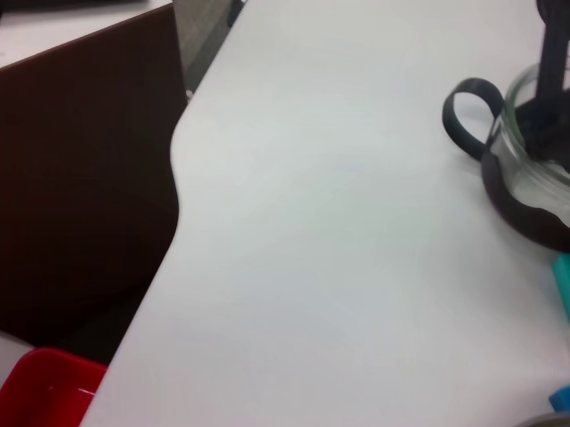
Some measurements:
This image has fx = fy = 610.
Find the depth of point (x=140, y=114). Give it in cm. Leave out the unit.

69.7

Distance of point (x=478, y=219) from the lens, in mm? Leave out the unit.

263

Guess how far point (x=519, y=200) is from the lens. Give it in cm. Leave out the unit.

24.0

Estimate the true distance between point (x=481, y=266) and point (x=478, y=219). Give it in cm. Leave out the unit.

2.3

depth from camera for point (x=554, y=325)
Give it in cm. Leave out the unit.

23.5

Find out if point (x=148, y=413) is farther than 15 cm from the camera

yep

